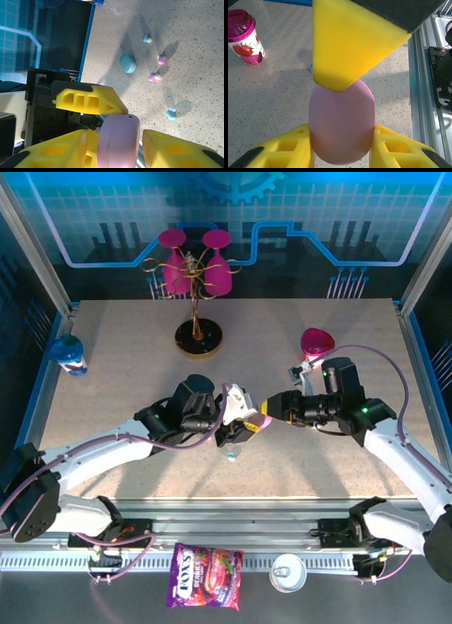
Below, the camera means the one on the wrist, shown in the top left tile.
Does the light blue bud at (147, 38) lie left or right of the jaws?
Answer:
The answer is right.
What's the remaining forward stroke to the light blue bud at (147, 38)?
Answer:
Looks like 28.7 cm.
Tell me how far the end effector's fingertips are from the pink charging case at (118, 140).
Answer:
0.4 cm in a straight line.
